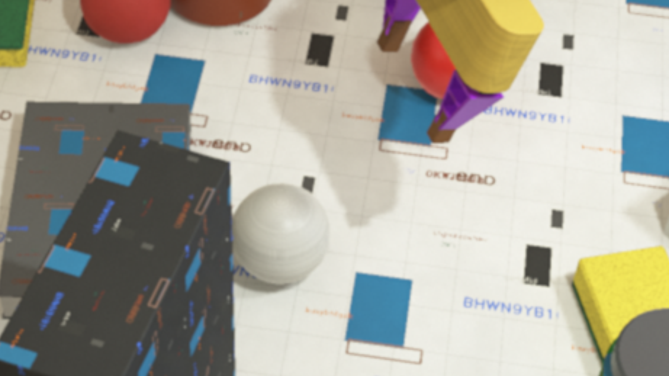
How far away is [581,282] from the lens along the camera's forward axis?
38.32 inches

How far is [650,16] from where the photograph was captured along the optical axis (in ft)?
3.83

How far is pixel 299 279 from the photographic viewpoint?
96.9 centimetres

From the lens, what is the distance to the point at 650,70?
1128 millimetres

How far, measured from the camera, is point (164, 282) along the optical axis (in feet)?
2.34

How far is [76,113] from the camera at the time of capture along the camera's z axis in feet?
3.41

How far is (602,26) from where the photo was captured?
115.7 cm

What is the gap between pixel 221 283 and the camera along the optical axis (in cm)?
81.9
